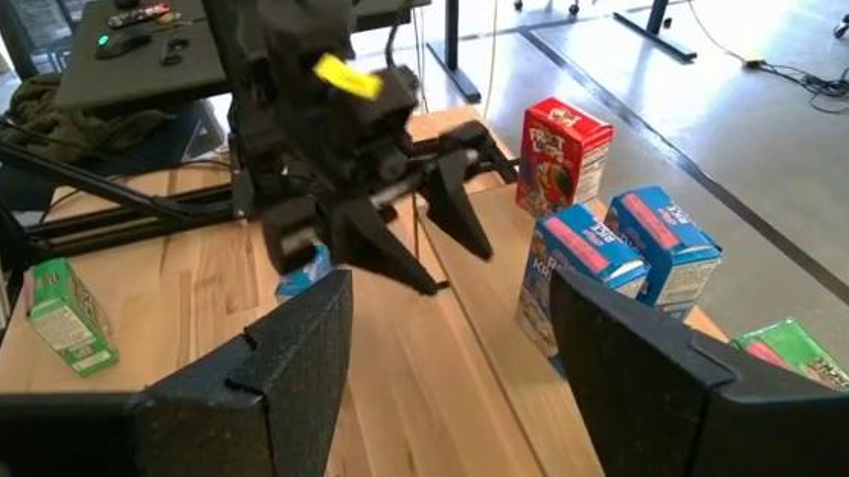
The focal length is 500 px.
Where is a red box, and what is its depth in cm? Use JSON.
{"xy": [569, 136], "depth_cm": 44.8}
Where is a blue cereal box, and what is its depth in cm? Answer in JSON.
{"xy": [647, 218], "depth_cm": 35.2}
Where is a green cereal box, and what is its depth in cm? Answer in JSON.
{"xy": [67, 317], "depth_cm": 51.4}
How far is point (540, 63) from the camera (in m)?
3.034
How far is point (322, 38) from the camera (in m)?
0.327
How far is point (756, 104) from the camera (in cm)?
257.6
